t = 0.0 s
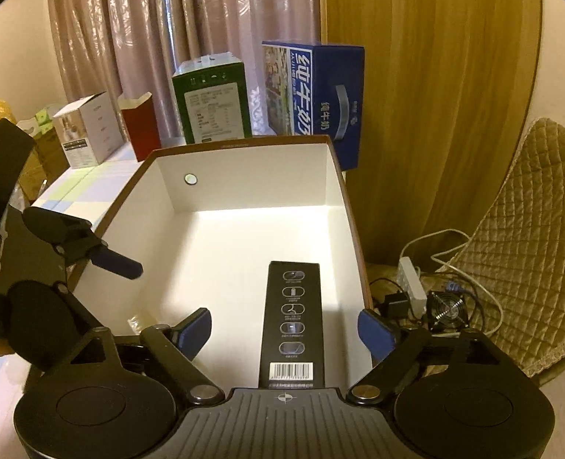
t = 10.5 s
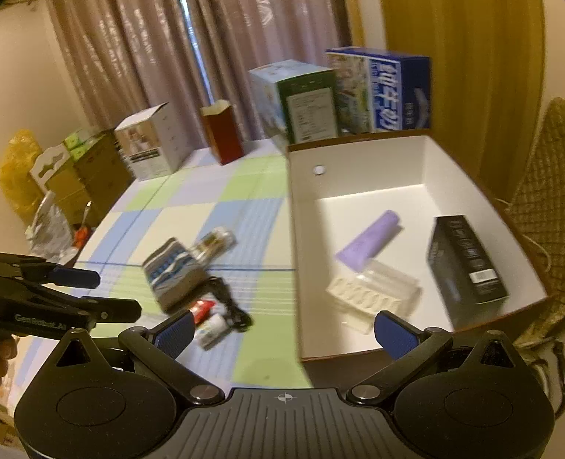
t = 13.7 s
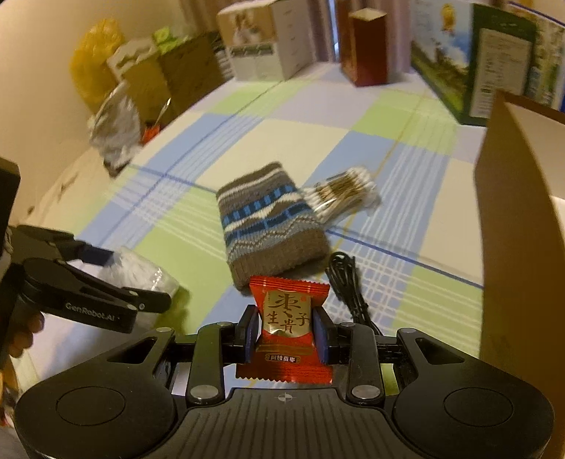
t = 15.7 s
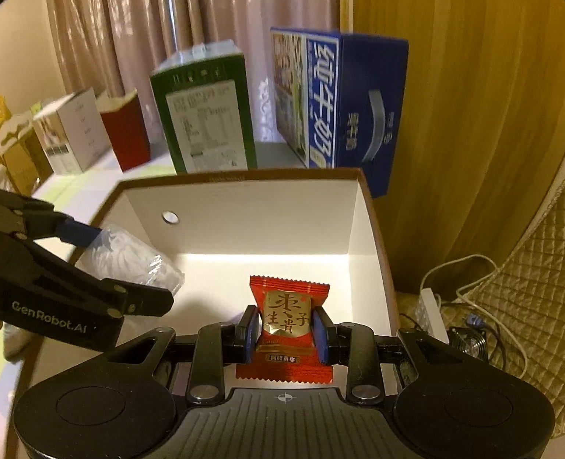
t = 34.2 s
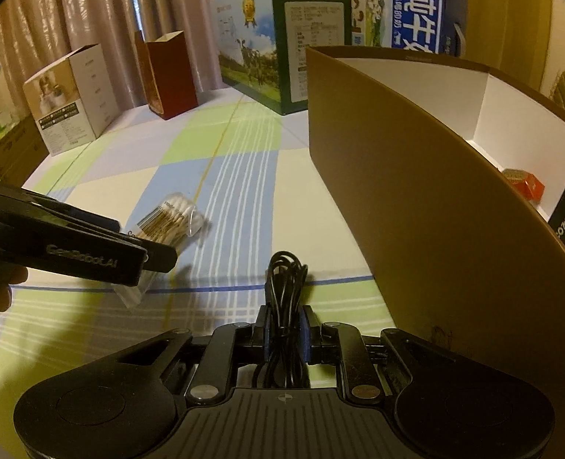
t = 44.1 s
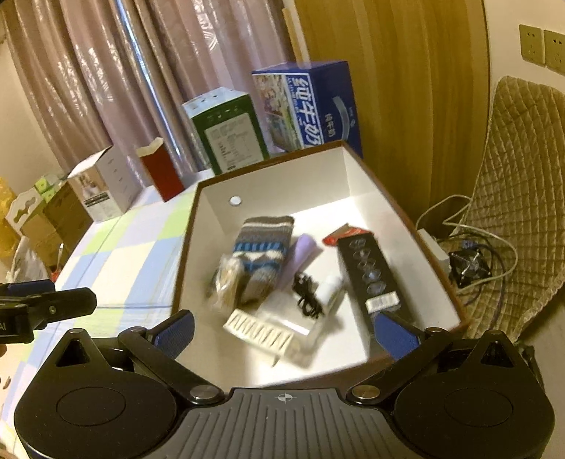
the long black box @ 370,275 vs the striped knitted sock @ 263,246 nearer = long black box
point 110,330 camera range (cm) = 39.9
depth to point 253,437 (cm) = 4.1
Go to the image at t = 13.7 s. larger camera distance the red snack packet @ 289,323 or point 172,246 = point 172,246
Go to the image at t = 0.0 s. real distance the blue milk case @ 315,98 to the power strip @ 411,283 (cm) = 46.1
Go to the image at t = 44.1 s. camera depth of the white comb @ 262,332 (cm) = 28.5
